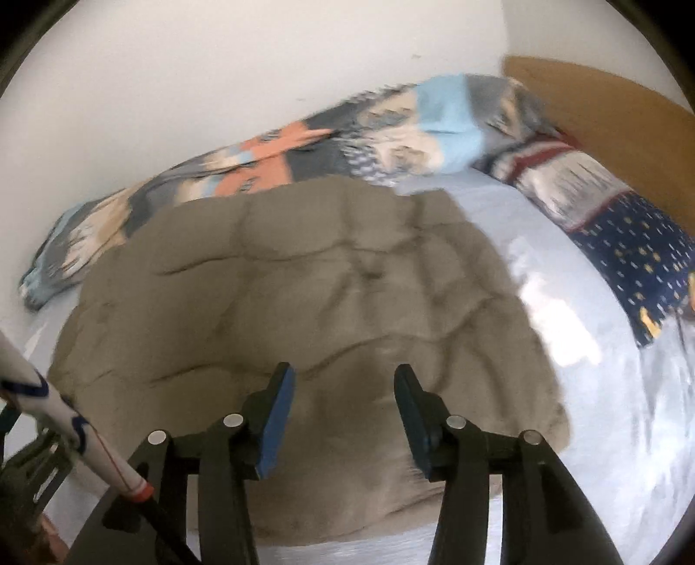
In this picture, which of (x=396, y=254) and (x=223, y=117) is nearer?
(x=396, y=254)

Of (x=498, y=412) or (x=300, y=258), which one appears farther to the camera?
(x=300, y=258)

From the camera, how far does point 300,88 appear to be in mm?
710

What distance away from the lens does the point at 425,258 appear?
213 mm

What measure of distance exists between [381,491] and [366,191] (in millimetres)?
238

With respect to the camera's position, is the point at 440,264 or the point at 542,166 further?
the point at 542,166

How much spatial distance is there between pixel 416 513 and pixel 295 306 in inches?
5.98

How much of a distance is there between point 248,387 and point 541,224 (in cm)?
52.6

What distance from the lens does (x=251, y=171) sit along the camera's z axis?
49.0cm

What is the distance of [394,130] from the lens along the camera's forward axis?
1.541 feet

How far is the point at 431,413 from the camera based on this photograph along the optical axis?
0.262 ft

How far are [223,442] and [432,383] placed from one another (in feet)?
0.40

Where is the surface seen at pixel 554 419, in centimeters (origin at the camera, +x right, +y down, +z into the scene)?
(13.1, 7.4, 11.3)

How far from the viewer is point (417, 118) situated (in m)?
0.46

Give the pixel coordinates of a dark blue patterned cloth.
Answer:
(630, 244)

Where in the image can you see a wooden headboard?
(608, 109)

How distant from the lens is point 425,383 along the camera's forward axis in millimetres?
148

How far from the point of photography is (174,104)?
631 mm

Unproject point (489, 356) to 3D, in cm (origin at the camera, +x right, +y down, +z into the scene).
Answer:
(9.3, 3.7, 14.8)
